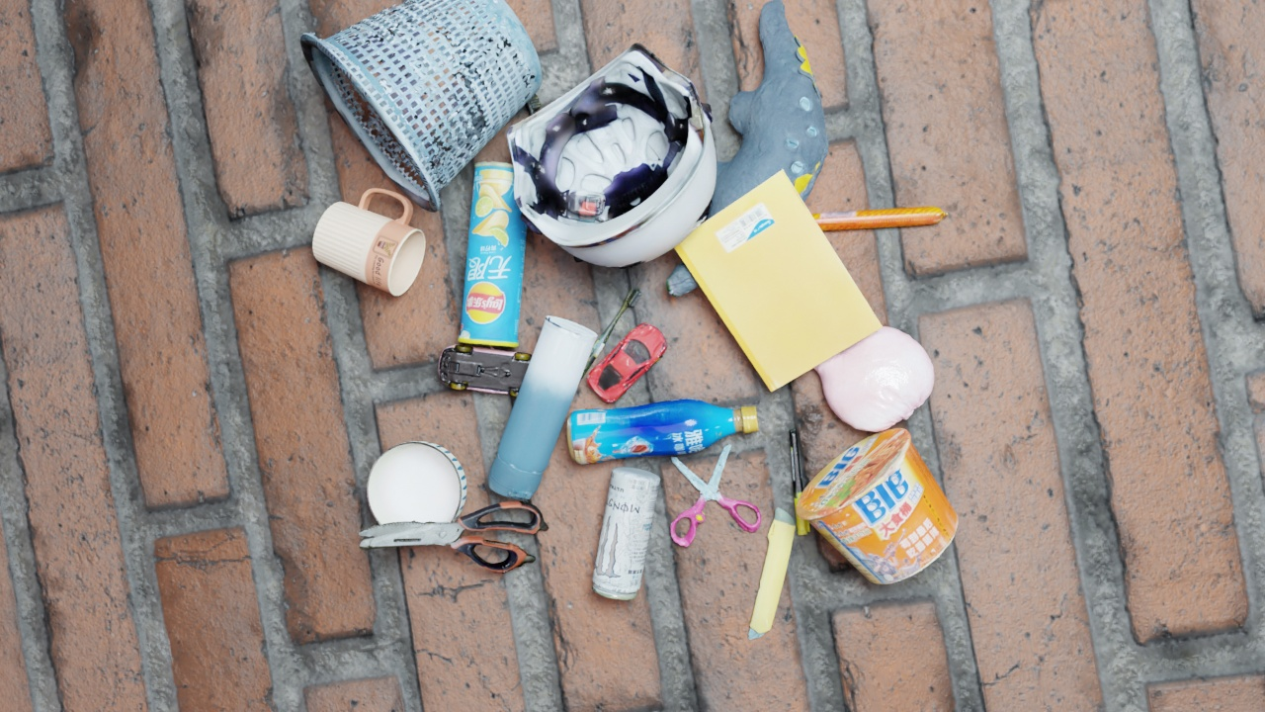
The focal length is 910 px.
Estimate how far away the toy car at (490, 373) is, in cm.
109.4
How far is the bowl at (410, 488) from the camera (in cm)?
109.0
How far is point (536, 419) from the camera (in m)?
1.025
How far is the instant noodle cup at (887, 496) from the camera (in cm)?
98.9
